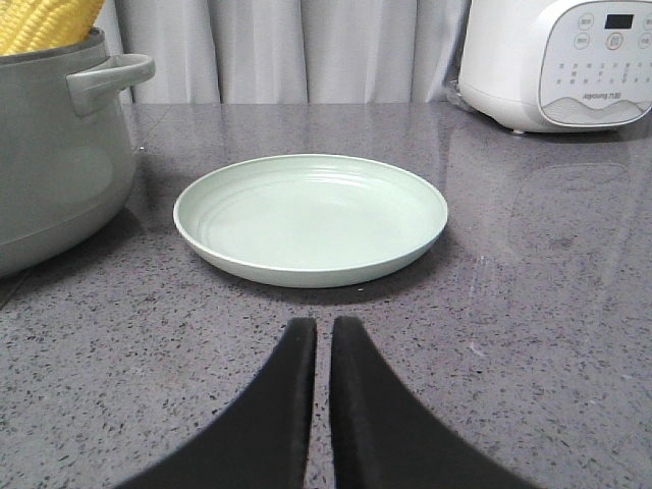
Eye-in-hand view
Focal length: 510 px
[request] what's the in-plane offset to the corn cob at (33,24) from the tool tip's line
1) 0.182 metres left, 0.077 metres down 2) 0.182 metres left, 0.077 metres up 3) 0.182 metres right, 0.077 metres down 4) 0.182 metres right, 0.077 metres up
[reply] 2
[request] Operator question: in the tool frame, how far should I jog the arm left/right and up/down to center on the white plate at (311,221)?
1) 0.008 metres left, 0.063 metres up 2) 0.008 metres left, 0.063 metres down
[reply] 2
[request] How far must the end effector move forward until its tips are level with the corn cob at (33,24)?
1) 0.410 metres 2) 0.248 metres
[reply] 2
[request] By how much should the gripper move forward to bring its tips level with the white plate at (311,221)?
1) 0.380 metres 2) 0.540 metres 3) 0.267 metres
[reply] 3
